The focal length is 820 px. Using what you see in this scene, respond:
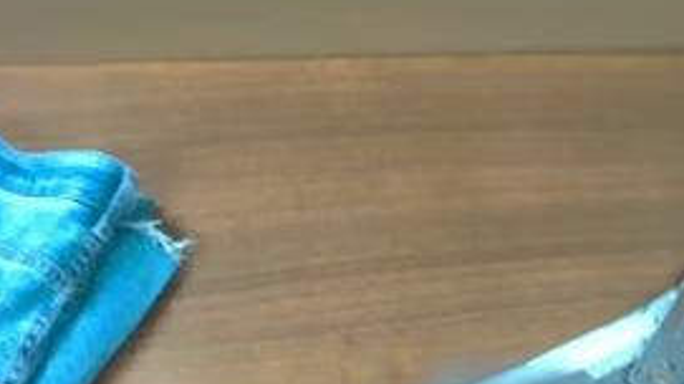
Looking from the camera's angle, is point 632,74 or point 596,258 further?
point 632,74

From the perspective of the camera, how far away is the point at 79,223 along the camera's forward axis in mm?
557

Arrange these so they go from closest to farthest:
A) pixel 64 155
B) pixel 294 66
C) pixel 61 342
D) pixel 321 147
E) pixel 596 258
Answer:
pixel 61 342, pixel 64 155, pixel 596 258, pixel 321 147, pixel 294 66

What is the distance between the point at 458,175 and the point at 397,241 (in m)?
0.086

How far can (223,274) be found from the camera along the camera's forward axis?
0.622 meters

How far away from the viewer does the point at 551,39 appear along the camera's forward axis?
76.2 centimetres

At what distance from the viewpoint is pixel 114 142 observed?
27.28 inches

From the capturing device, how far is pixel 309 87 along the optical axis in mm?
738

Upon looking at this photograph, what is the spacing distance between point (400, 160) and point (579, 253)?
6.56 inches

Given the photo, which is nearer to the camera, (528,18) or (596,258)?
(596,258)

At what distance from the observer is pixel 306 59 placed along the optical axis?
2.486 feet

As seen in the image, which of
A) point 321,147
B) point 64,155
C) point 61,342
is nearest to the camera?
point 61,342

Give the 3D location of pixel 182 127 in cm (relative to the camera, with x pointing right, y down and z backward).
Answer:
(-13.2, -5.5, -70.5)

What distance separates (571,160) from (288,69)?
267mm

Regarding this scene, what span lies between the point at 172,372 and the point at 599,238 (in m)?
0.341

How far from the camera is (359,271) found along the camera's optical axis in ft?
2.056

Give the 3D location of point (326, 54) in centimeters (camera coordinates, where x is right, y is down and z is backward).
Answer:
(-1.3, -12.8, -75.9)

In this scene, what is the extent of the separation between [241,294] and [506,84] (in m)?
0.316

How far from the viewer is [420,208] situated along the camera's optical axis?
2.172 feet

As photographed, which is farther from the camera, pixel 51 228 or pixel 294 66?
pixel 294 66

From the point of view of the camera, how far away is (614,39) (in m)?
0.768

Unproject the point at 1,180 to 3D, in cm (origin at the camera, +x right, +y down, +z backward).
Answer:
(-23.7, -0.9, -59.9)

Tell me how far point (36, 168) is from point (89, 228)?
0.241 feet
